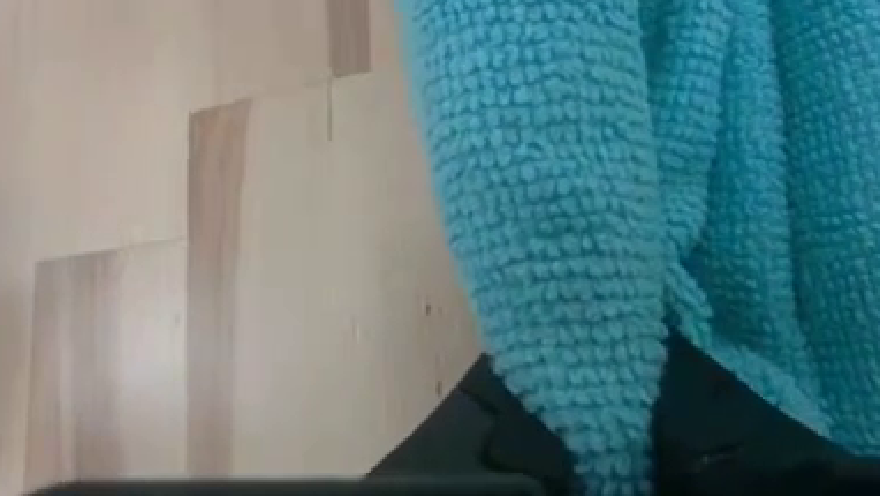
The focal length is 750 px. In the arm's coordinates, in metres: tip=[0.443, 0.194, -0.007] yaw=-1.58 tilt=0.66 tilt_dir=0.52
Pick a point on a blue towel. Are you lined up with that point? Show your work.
Blue towel: pixel (597, 377)
Spot straight below the gripper: (561, 317)
Error right in the image ≈ 0.012 m
Error up in the image ≈ -0.007 m
Image right, in the arm's axes = (cos(yaw), sin(yaw)) = (cos(-1.58), sin(-1.58)) = (-0.009, -1.000)
Image up, in the arm's axes = (-sin(yaw), cos(yaw)) = (1.000, -0.009)
Move = error right × image right + error up × image up = 0.012 × (-0.009, -1.000) + (-0.007) × (1.000, -0.009) = (-0.007, -0.012) m
Goal = tip + move = (0.443, 0.194) + (-0.007, -0.012) = (0.436, 0.182) m
Length of the move = √((-0.007)² + (-0.012)²) = 0.014 m
Lined up (within 0.02 m)? 0.014 < 0.02, so yes
